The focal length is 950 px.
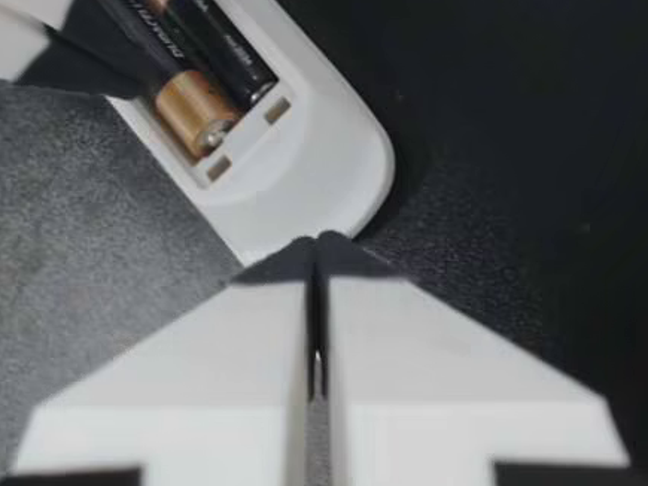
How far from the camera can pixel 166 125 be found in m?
0.229

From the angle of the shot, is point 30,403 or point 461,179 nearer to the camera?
point 461,179

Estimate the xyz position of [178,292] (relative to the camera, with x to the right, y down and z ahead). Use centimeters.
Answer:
(-3.9, 1.3, 25.4)

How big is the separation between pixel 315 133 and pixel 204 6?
0.041m

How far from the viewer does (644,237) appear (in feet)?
0.702

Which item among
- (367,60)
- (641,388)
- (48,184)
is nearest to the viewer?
(641,388)

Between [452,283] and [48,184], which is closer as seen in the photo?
[452,283]

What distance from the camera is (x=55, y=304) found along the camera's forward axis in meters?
0.267

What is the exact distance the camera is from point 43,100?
267mm

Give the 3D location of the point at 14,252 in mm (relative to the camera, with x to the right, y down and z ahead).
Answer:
(-89, 3, 272)

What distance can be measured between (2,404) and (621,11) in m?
0.197

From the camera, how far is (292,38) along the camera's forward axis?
22.3 centimetres

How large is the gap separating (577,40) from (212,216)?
0.093m

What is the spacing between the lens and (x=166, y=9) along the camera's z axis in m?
0.229

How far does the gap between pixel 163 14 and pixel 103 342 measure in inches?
3.60

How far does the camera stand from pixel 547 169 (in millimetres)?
221

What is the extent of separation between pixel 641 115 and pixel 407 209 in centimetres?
5.7

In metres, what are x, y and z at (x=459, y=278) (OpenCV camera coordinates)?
(0.032, 0.008, 0.228)

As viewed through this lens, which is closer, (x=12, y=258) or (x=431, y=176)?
(x=431, y=176)

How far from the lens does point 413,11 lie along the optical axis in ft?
0.758

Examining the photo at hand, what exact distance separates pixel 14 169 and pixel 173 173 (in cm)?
7.0

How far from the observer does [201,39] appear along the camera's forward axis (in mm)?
224

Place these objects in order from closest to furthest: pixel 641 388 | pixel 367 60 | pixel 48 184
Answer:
pixel 641 388, pixel 367 60, pixel 48 184
